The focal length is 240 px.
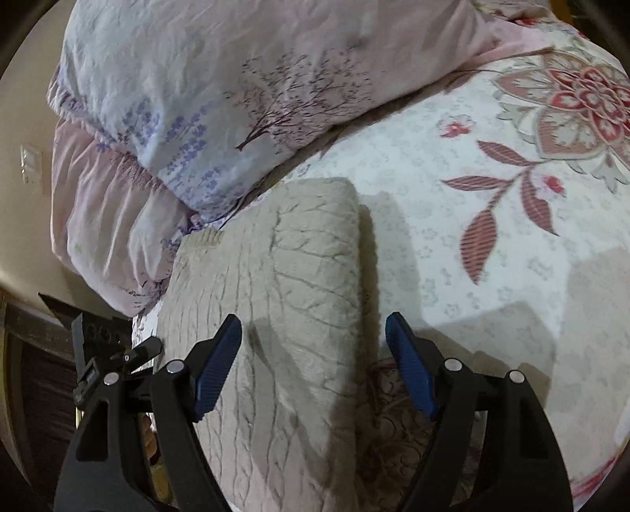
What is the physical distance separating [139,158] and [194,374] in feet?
0.949

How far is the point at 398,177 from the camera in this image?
0.147m

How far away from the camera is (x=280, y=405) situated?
3.76 inches

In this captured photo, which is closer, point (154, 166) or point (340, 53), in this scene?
point (340, 53)

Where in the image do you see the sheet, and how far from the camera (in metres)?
(491, 244), 0.095 metres

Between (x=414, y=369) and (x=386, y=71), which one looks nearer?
(x=414, y=369)

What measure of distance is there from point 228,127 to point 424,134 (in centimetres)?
16.4

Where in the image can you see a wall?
[28,166]

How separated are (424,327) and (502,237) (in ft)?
0.197

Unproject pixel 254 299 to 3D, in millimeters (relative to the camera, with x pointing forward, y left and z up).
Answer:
(132, 34, -23)

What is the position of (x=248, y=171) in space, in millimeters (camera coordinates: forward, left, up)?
(231, 67, 88)

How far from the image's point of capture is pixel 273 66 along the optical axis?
135mm

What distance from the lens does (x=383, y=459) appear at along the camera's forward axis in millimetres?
88

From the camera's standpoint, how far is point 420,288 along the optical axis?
115 mm

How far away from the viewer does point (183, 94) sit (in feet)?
0.485

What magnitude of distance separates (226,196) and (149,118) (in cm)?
13.0

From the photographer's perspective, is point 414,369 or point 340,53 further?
point 340,53

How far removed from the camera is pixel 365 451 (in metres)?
0.096

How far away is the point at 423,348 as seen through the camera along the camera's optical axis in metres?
0.082
